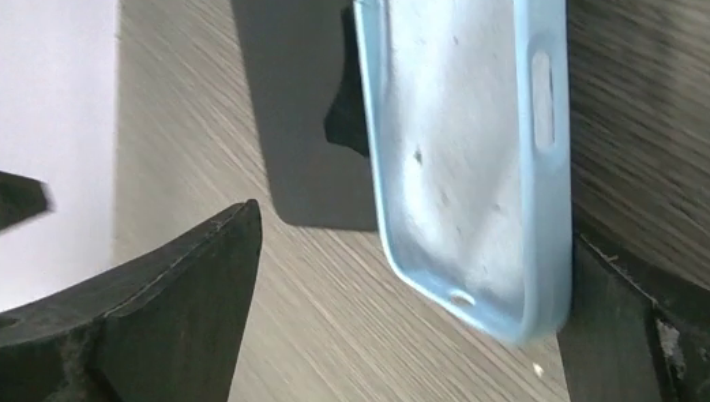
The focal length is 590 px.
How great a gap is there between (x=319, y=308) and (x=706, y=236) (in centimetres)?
15.5

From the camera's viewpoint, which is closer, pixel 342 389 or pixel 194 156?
pixel 342 389

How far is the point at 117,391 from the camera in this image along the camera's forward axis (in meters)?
0.085

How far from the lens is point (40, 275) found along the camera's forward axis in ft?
1.663

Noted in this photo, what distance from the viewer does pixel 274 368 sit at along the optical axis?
0.930 ft

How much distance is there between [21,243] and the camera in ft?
1.566

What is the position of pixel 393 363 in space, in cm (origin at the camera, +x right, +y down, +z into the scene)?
(1.4, 5.7, 21.4)

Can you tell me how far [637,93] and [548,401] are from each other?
0.089 meters

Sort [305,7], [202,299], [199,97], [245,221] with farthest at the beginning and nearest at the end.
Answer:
[199,97], [305,7], [245,221], [202,299]

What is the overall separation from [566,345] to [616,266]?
0.111 ft

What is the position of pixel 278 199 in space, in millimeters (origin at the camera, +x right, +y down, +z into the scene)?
(-31, -1, 247)

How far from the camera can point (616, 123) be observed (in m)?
0.129

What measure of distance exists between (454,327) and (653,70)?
0.330 ft

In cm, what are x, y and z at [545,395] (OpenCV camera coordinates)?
(5.4, 5.4, 16.4)

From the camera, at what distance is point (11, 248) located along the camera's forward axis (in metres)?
0.476

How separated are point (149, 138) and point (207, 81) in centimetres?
8.3

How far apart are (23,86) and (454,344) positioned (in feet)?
1.173

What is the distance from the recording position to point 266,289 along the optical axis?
10.75 inches

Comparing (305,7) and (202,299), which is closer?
(202,299)

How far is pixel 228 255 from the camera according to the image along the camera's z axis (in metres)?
0.131

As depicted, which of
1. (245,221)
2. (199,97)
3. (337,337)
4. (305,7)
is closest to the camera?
(245,221)

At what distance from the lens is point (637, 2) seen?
119 millimetres

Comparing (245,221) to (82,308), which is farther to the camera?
(245,221)
